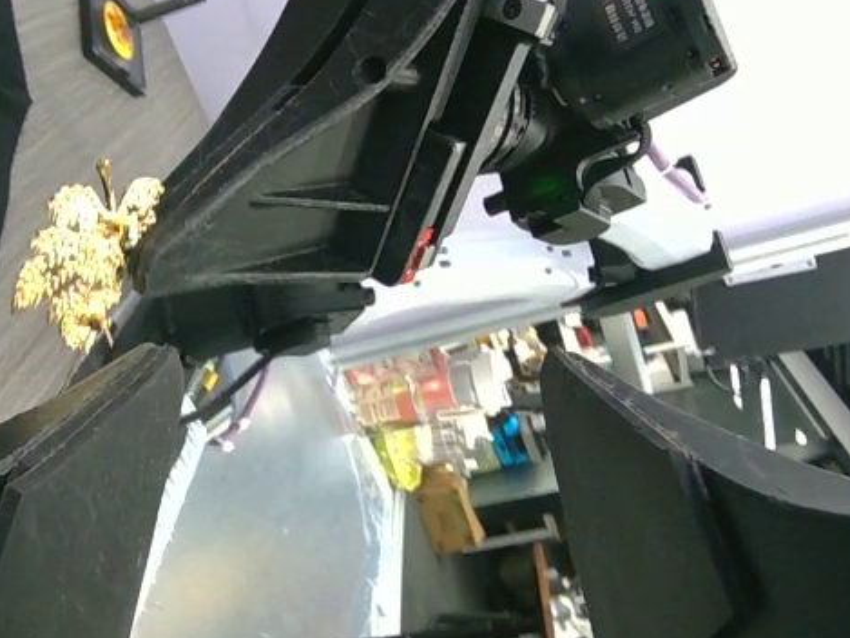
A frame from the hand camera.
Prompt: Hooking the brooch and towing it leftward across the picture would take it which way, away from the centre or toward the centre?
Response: away from the centre

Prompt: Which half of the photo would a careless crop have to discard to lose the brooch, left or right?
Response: left

